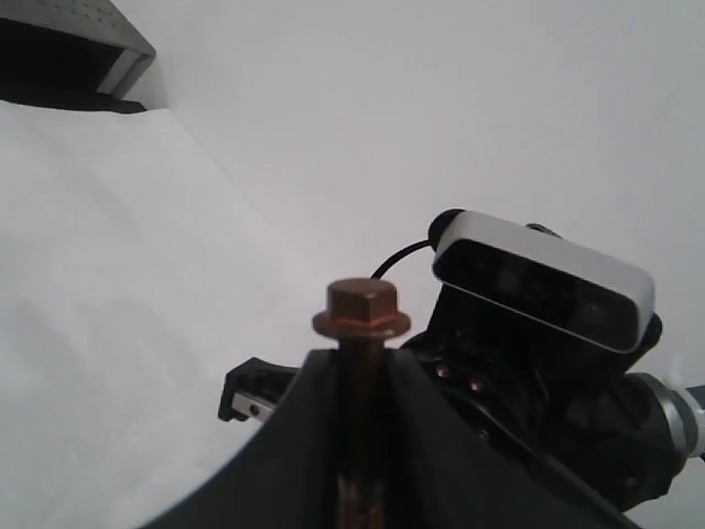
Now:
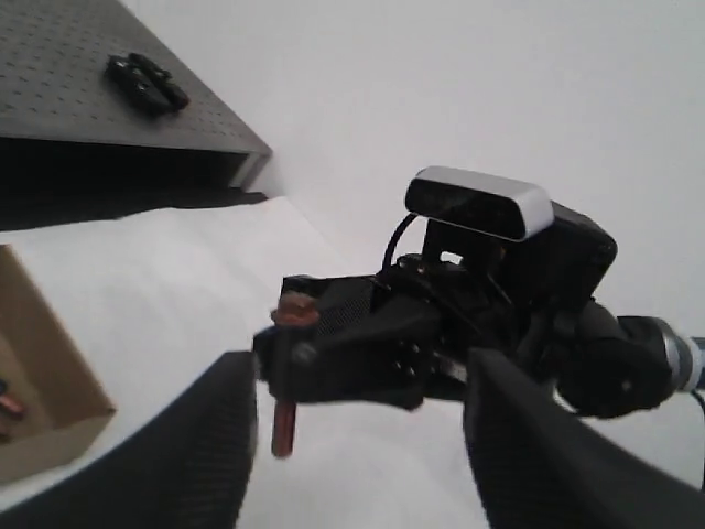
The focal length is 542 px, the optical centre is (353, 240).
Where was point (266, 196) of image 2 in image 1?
[143, 107]
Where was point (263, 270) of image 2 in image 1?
[133, 193]
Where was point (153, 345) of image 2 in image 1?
out of view
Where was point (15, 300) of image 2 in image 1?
out of view
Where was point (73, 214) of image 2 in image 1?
out of view
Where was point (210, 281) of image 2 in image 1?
[52, 199]
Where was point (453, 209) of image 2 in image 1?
moved
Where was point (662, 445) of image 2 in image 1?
hidden
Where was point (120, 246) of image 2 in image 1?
out of view
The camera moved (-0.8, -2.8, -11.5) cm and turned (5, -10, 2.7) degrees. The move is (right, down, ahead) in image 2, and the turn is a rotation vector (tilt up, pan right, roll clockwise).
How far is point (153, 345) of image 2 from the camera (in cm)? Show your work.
Match in image 1: out of view, so can't triangulate
Estimated depth ≈ 47.5 cm
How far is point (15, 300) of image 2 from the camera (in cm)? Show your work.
Match in image 1: out of view, so can't triangulate
Estimated depth ≈ 36.9 cm
